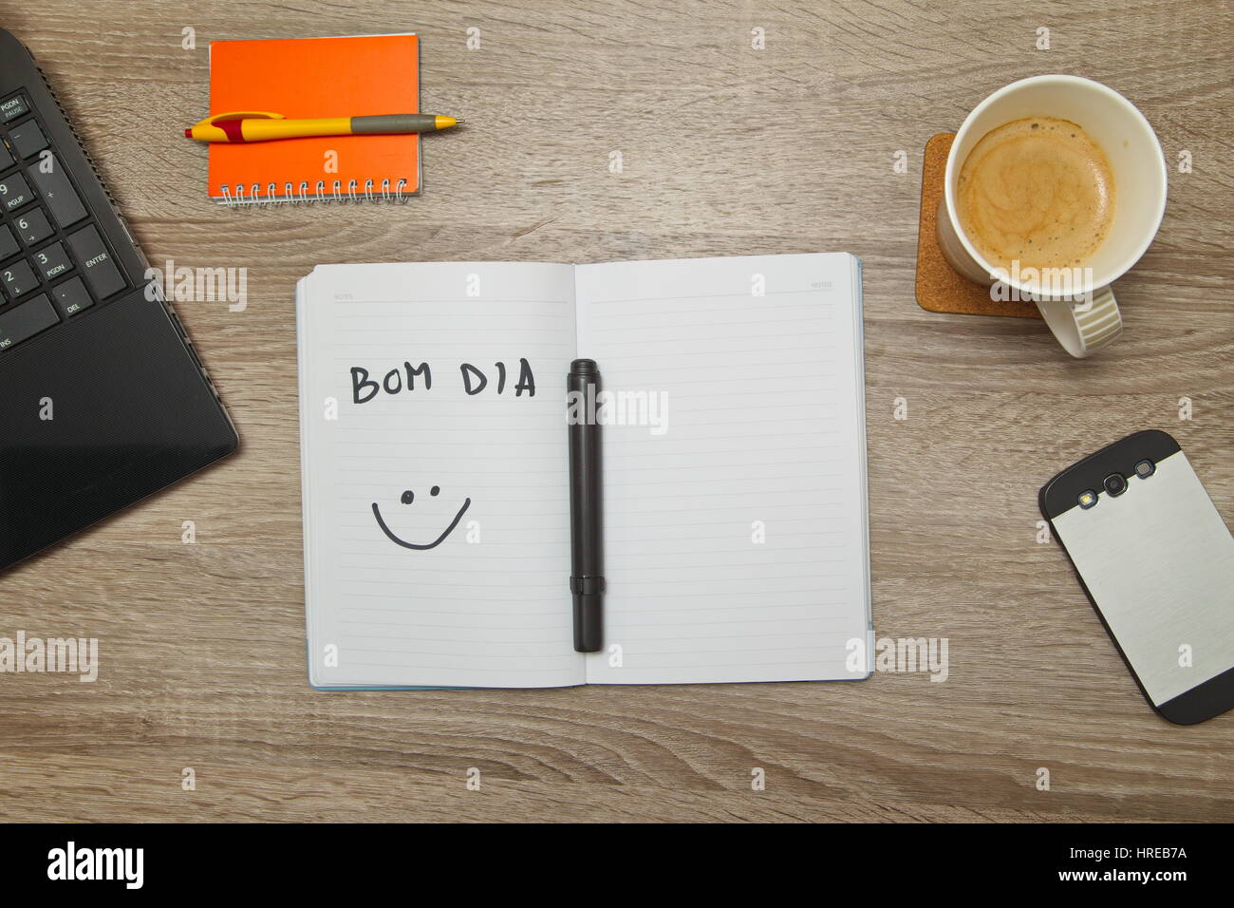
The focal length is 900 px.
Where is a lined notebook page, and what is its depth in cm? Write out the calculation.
Pixel: (731, 466)
Endpoints: (727, 258), (735, 681)
Span in pixels = √((735 − 727)² + (681 − 258)²) = 423 px
Physical span ≈ 20.7 cm
Depth = focal length × physical span ÷ span in pixels = 900 × 20.7 ÷ 423 = 44.0 cm
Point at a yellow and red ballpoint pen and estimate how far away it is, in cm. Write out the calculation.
Pixel: (305, 128)
Endpoints: (184, 131), (460, 122)
Span in pixels = √((460 − 184)² + (131 − 122)²) = 276 px
Physical span ≈ 13.6 cm
Depth = focal length × physical span ÷ span in pixels = 900 × 13.6 ÷ 276 = 44.3 cm
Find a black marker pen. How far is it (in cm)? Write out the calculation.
Pixel: (585, 505)
Endpoints: (583, 360), (590, 652)
Span in pixels = √((590 − 583)² + (652 − 360)²) = 292 px
Physical span ≈ 13.8 cm
Depth = focal length × physical span ÷ span in pixels = 900 × 13.8 ÷ 292 = 42.5 cm
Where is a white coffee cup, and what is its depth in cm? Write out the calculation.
Pixel: (1133, 204)
Endpoints: (1064, 75), (1074, 354)
Span in pixels = √((1074 − 1064)² + (354 − 75)²) = 279 px
Physical span ≈ 12.4 cm
Depth = focal length × physical span ÷ span in pixels = 900 × 12.4 ÷ 279 = 40.0 cm
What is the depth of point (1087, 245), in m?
0.41
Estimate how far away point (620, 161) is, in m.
0.45
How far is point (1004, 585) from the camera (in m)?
0.44
